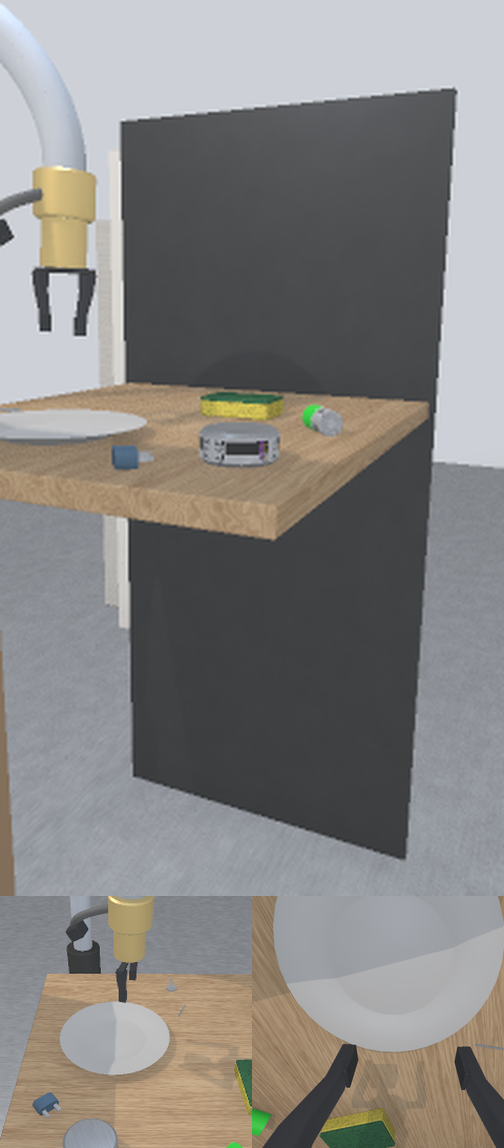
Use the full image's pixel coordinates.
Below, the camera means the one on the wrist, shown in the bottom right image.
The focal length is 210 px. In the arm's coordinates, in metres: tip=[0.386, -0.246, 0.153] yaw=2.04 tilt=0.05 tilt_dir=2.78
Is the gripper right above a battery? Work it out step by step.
Battery: at (253, 1119)
Going straight down, the gripper lands at: (403, 983)
Offset right in the picture ≈ -0.229 m
Offset up in the picture ≈ -0.216 m
Picture right, in the arm's axes = (cos(yaw), sin(yaw)) = (cos(2.04), sin(2.04)) = (-0.452, 0.892)
Picture up, in the arm's axes = (-sin(yaw), cos(yaw)) = (-0.892, -0.452)
Move = offset right * picture right + offset up * picture up = -0.229 * (-0.452, 0.892) + (-0.216) * (-0.892, -0.452) = (0.296, -0.107) m
New position = tip + move = (0.386, -0.246) + (0.296, -0.107) = (0.682, -0.353) m
Length of the move = sqrt(0.296^2 + (-0.107)^2) = 0.315 m
Lined up (within 0.02 m)? 0.315 >= 0.02, so no
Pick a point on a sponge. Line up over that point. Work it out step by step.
Sponge: at (358, 1132)
Going straight down, the gripper lands at: (403, 983)
Offset right in the picture ≈ -0.069 m
Offset up in the picture ≈ -0.244 m
Picture right, in the arm's axes = (cos(yaw), sin(yaw)) = (cos(2.04), sin(2.04)) = (-0.452, 0.892)
Picture up, in the arm's axes = (-sin(yaw), cos(yaw)) = (-0.892, -0.452)
Move = offset right * picture right + offset up * picture up = -0.069 * (-0.452, 0.892) + (-0.244) * (-0.892, -0.452) = (0.249, 0.049) m
New position = tip + move = (0.386, -0.246) + (0.249, 0.049) = (0.635, -0.197) m
Length of the move = sqrt(0.249^2 + 0.049^2) = 0.254 m
Already lined up (within 0.02 m)? 0.254 >= 0.02, so no
